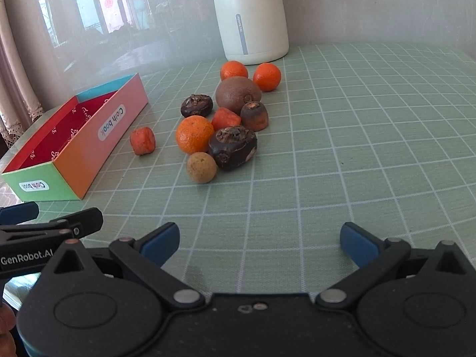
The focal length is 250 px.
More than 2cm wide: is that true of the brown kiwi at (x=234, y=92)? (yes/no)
Yes.

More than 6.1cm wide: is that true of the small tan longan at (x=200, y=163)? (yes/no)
No.

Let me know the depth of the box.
20.0cm.

